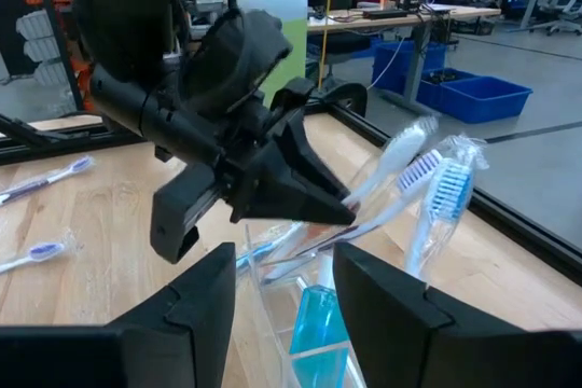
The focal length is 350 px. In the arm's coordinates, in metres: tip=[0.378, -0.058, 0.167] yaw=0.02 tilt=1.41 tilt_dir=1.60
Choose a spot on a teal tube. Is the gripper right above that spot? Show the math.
Teal tube: pixel (313, 319)
Where the gripper would land: below the image
Gap right in the image ≈ 0.021 m
Gap up in the image ≈ 0.070 m
Image right, in the arm's axes = (cos(yaw), sin(yaw)) = (cos(0.02), sin(0.02)) = (1.000, 0.020)
Image up, in the arm's axes = (-sin(yaw), cos(yaw)) = (-0.020, 1.000)
Move = gap right * image right + gap up * image up = 0.021 * (1.000, 0.020) + 0.070 * (-0.020, 1.000) = (0.020, 0.070) m
Goal = tip + move = (0.378, -0.058) + (0.020, 0.070) = (0.398, 0.012) m
Length of the move = sqrt(0.020^2 + 0.070^2) = 0.073 m
Lined up (within 0.02 m)? 0.073 >= 0.02, so no
